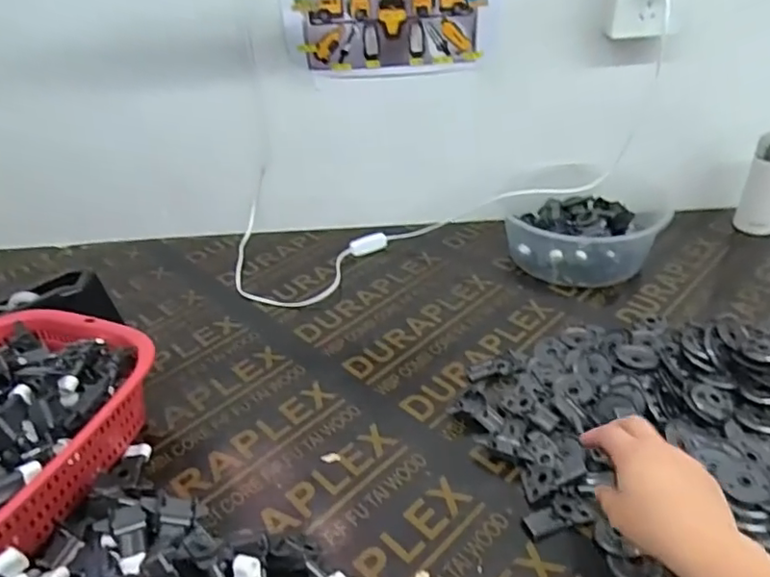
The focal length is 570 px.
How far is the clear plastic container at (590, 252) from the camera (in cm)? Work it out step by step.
Opposite edges: (513, 261), (674, 213)
Physical size ≈ 25.0 cm
Apparent size = √((674 − 513)² + (261 − 213)²) = 168 px
Distance = focal length × physical size ÷ apparent size = 570 × 25.0 ÷ 168 = 84.8 cm
